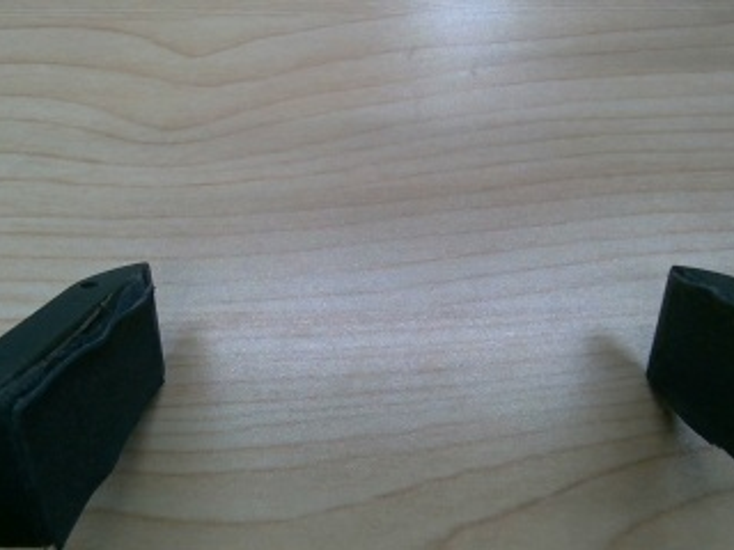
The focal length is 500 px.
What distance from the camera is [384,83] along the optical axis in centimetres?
13.7

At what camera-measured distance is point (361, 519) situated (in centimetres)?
9.4

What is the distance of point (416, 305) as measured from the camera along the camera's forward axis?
112 mm

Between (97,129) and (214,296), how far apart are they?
0.060 m

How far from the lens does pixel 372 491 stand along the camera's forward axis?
0.096 meters

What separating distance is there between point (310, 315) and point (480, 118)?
7.0 centimetres

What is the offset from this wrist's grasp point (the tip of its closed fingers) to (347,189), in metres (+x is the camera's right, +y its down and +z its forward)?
(-0.011, -0.029, 0.010)

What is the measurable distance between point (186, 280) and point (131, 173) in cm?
3.5

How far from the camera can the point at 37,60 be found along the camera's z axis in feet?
0.457

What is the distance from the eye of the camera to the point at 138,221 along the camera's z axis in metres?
0.120

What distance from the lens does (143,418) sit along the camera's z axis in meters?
0.088

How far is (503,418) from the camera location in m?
0.102

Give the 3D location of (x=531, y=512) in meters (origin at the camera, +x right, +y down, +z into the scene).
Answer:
(0.031, 0.045, 0.095)

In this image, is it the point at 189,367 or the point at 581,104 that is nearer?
the point at 189,367

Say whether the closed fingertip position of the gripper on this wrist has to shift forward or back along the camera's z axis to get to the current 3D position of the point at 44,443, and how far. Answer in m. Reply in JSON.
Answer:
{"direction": "back", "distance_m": 0.056}

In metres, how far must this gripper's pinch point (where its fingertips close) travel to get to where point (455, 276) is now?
0.015

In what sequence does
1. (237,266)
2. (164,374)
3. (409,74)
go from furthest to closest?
(409,74) > (237,266) > (164,374)

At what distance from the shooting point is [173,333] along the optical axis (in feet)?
0.355

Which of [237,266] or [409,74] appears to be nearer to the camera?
[237,266]

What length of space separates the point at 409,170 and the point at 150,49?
0.278 ft

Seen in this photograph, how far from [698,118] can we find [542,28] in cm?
4.9

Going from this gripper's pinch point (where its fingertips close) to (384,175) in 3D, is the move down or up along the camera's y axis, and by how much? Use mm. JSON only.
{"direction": "up", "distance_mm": 33}

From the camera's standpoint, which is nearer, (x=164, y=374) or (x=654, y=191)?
(x=164, y=374)

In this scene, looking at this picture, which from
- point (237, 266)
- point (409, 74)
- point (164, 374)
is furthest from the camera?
point (409, 74)

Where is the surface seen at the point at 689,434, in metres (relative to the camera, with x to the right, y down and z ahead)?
(0.056, 0.028, 0.088)

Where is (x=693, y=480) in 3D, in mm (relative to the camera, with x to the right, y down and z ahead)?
(57, 36, 88)
